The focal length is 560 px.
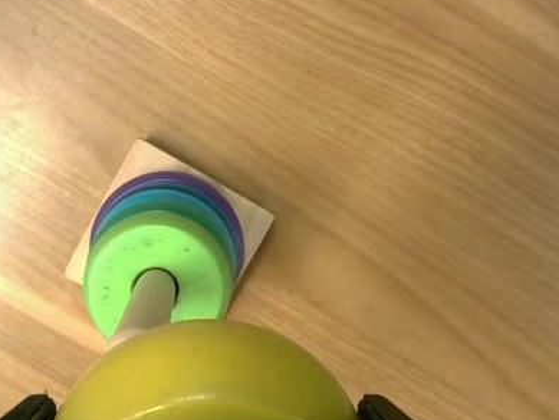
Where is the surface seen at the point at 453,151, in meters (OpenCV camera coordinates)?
(0.096, -0.032, 0.327)

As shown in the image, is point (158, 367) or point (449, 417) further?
point (449, 417)

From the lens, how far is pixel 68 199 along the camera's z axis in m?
0.299

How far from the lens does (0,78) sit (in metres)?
0.286

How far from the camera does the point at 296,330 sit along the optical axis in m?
0.326

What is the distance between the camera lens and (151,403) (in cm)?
7.7

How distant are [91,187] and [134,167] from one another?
35 mm

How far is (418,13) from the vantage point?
0.315 meters

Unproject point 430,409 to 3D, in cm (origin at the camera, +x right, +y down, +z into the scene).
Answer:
(8.9, 11.9, 34.4)

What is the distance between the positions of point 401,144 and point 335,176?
0.133ft

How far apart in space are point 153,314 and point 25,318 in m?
0.179

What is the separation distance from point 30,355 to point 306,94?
21.6 cm

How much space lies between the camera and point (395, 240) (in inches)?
12.92

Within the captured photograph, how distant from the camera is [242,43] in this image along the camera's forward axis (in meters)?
0.303

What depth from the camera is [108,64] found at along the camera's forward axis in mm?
294

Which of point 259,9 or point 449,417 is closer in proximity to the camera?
point 259,9

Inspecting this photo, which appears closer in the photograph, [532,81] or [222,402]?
[222,402]

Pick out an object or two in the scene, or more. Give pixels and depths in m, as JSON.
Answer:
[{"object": "wooden peg", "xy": [147, 301], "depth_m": 0.169}]
